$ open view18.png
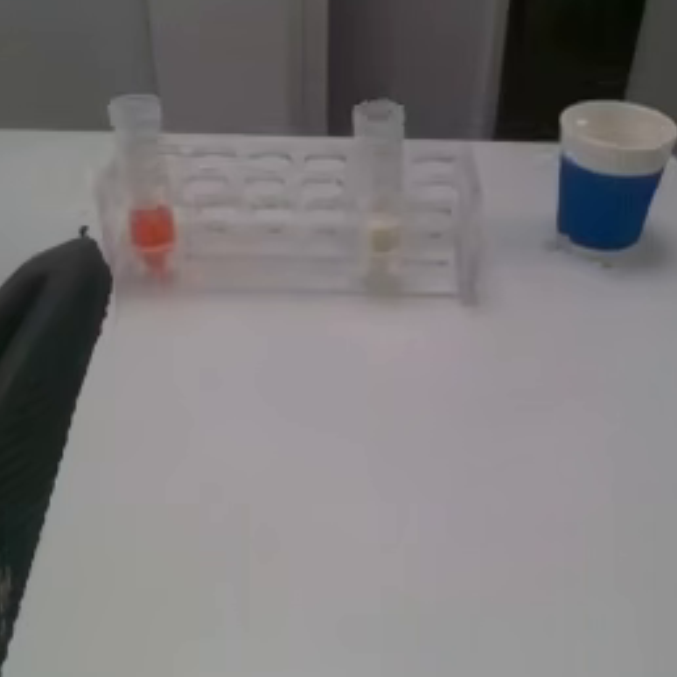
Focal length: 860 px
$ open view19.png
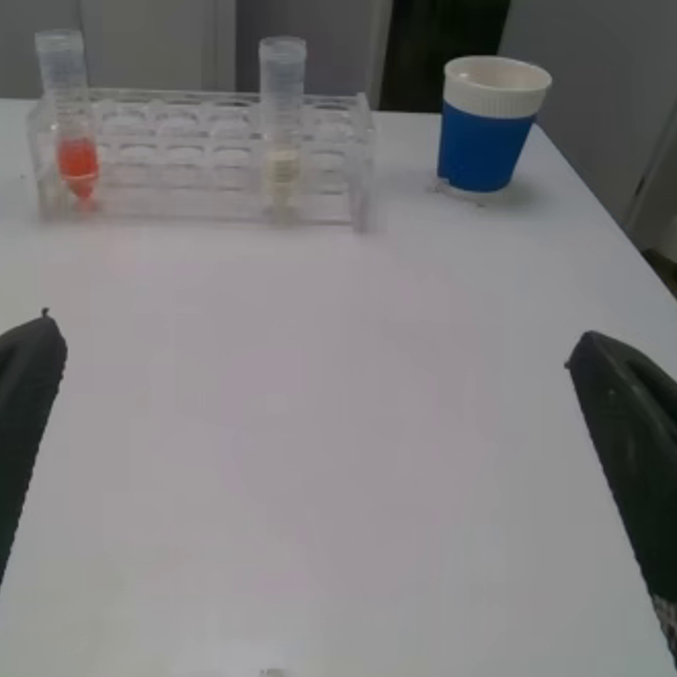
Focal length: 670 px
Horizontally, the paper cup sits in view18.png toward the right.
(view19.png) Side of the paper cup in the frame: right.
